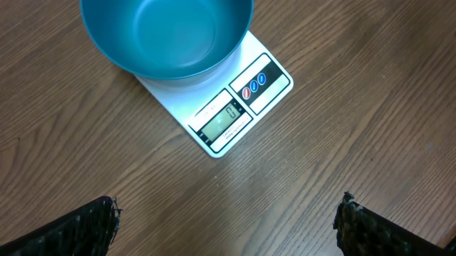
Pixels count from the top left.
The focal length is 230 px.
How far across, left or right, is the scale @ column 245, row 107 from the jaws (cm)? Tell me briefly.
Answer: From here, 2.2 centimetres to the right.
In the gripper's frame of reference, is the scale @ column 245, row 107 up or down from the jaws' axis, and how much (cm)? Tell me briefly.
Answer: Go 3.6 centimetres down.
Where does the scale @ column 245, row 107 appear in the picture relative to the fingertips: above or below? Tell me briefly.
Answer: In the picture, the scale @ column 245, row 107 is above the fingertips.
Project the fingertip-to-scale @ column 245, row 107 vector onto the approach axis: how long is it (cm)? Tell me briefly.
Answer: Around 21.5 centimetres forward.
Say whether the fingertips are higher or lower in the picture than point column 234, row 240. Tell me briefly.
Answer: In the picture, the fingertips appear higher than point column 234, row 240.
